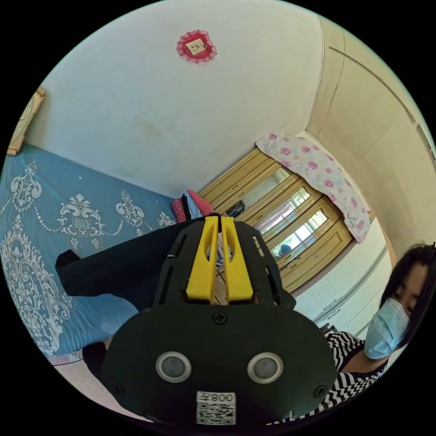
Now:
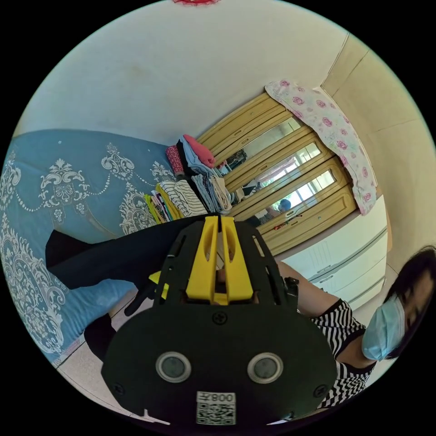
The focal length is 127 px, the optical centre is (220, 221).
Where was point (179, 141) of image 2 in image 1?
[183, 195]
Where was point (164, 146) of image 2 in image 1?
[170, 198]
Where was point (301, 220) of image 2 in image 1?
[300, 262]
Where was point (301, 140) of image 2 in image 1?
[292, 186]
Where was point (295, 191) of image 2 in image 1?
[293, 233]
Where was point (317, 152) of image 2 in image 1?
[308, 195]
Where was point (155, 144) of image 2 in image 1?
[162, 196]
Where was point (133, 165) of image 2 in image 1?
[143, 213]
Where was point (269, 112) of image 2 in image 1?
[261, 166]
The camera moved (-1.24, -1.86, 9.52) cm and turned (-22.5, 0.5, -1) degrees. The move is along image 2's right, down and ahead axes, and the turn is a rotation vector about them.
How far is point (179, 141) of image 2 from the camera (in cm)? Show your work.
Same point in image 1: (183, 195)
Lens distortion: too large to triangulate
Estimated depth ≈ 110.6 cm
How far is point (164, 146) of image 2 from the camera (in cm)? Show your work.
Same point in image 1: (170, 198)
Lens distortion: too large to triangulate
Estimated depth ≈ 121.6 cm
